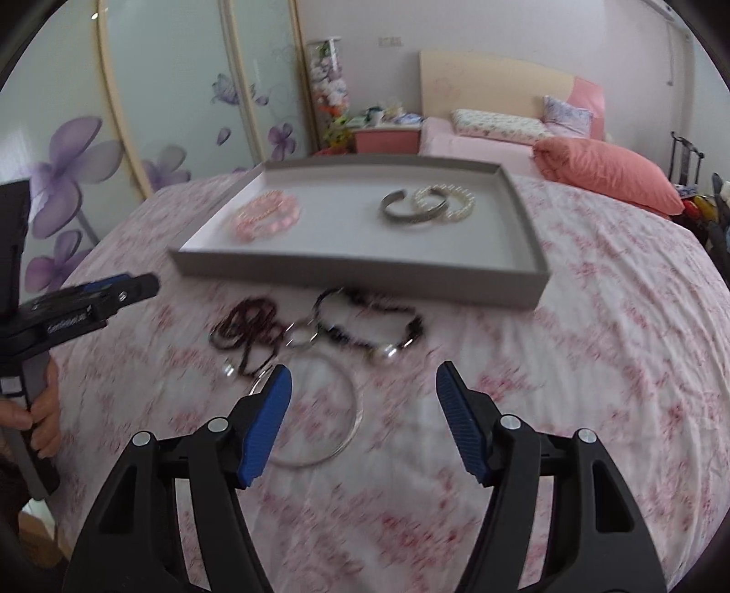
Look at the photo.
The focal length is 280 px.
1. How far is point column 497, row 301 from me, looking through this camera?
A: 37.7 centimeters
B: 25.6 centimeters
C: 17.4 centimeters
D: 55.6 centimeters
C
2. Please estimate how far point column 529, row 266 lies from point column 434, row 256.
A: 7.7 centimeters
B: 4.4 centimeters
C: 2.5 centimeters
A
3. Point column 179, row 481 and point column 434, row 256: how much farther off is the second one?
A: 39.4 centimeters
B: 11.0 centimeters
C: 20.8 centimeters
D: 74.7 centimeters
B
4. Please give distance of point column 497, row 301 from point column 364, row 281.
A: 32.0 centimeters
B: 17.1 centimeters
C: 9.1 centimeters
C
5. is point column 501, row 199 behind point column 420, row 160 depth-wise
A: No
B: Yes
A
